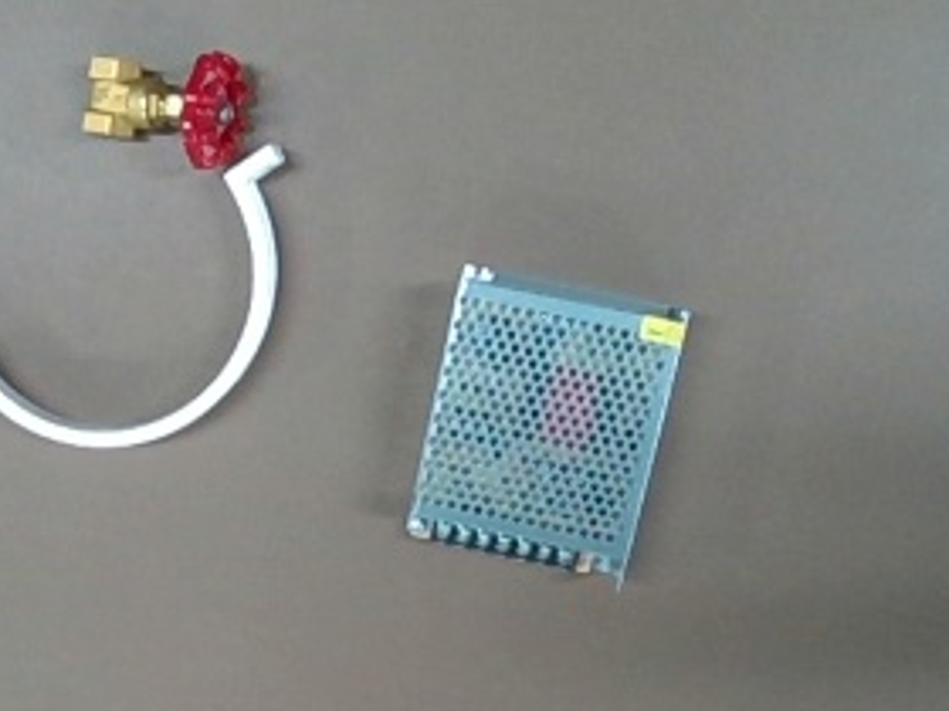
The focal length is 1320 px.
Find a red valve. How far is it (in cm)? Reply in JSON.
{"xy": [221, 93], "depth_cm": 57.4}
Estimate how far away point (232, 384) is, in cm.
61.2
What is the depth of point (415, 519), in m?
0.609
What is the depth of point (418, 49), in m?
0.598
